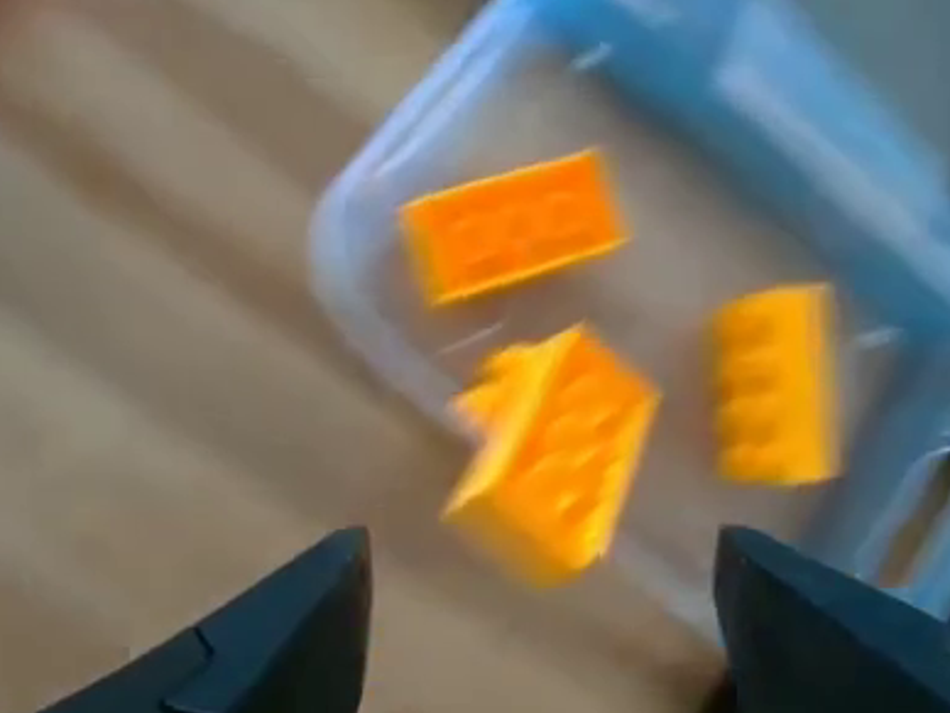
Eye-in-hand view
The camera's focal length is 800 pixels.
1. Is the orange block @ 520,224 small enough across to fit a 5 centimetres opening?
Yep
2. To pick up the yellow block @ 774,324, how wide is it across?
3.9 centimetres
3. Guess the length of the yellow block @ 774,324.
6.6 centimetres
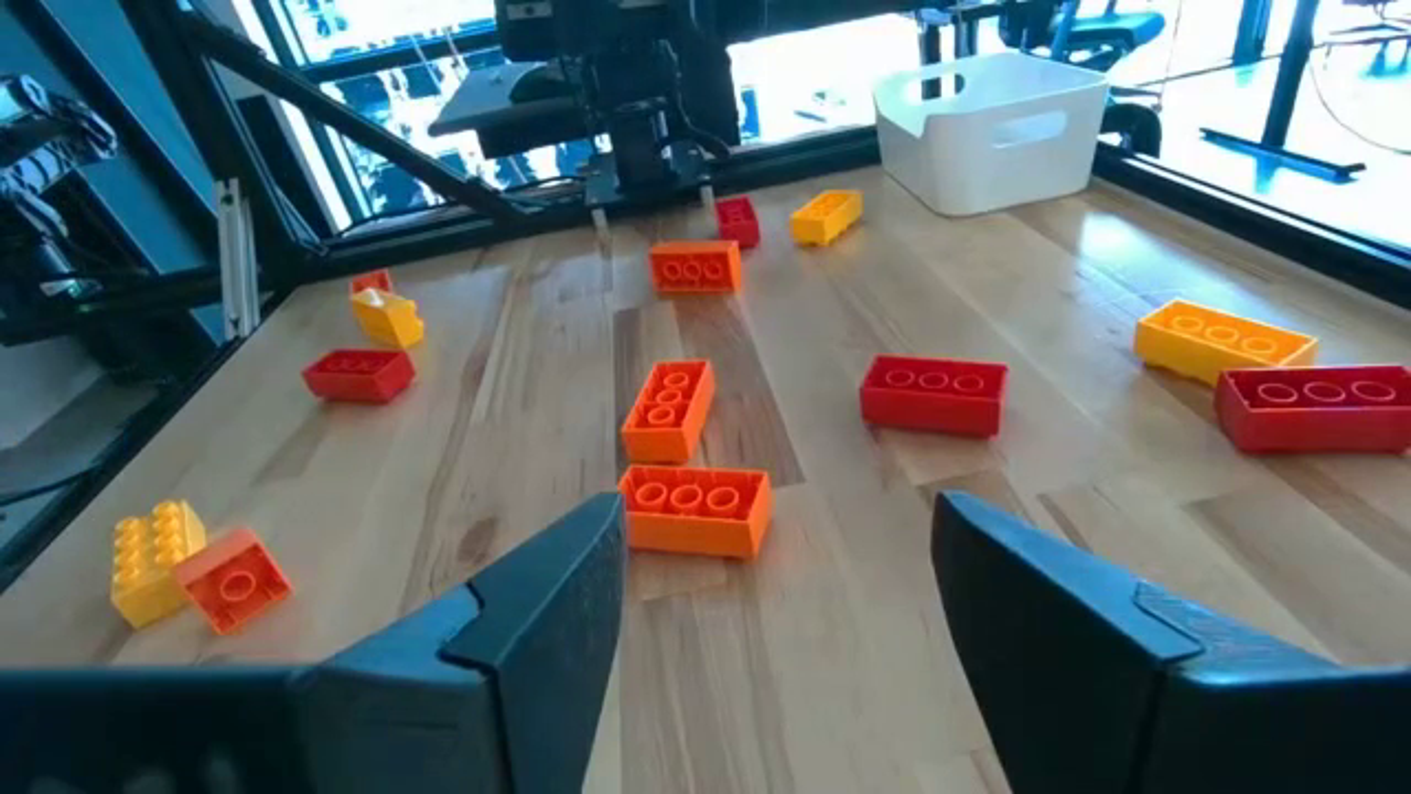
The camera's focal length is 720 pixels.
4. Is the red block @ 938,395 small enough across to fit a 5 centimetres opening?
Yep
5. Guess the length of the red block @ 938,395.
6.2 centimetres
